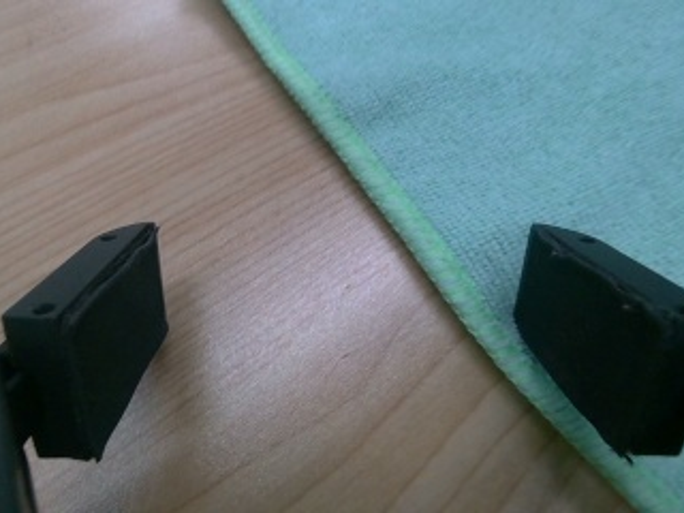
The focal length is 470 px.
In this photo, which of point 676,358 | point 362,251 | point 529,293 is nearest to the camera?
point 676,358

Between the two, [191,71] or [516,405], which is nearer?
[516,405]

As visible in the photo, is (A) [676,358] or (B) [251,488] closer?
(A) [676,358]

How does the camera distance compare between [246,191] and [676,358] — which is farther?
[246,191]

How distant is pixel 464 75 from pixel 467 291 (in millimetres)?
58

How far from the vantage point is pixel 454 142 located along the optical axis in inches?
4.33

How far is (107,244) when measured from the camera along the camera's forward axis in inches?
3.05

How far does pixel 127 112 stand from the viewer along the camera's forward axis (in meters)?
0.125

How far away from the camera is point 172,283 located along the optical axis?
106 millimetres

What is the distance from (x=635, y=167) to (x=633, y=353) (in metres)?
0.059

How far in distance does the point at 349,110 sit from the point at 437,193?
4.1 cm

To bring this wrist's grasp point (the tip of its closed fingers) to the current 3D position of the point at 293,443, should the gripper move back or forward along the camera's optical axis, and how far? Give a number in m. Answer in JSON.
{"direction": "back", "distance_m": 0.018}

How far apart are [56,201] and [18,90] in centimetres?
4.2

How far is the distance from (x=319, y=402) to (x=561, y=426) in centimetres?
4.9

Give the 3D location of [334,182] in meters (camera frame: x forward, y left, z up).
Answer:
(0.120, 0.002, 0.019)

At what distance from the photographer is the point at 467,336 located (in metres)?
0.105

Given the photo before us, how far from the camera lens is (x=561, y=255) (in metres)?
0.080

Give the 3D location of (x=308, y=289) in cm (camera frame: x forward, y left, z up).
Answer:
(10.8, 0.8, -0.8)

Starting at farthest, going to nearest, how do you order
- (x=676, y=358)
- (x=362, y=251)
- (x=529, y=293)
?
(x=362, y=251) > (x=529, y=293) > (x=676, y=358)

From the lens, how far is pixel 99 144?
0.396 feet

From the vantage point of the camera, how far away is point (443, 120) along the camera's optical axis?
4.47 inches

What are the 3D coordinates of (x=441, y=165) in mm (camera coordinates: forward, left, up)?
(106, -22, 20)

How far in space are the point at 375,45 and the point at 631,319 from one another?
4.10 inches

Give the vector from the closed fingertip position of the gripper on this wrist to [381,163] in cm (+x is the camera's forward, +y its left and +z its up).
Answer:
(0.9, -0.7, 2.6)

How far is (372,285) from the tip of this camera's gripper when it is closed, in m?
0.007

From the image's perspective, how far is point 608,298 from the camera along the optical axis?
71mm

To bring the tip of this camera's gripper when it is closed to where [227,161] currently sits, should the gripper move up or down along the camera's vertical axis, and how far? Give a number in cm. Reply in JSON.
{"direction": "up", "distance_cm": 2.7}
